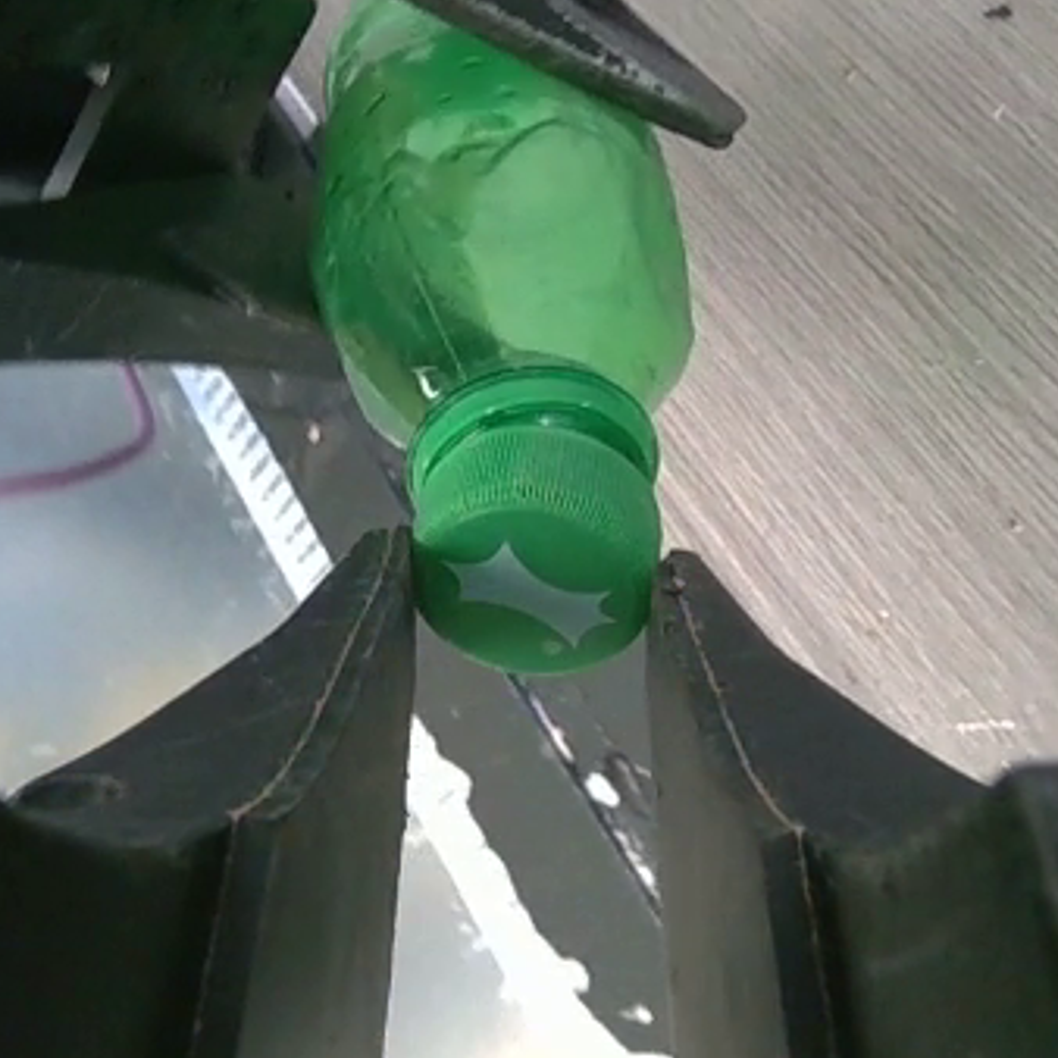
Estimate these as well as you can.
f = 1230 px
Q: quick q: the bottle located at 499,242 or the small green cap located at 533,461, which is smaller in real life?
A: small green cap
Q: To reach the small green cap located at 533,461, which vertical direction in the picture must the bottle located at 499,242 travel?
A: down
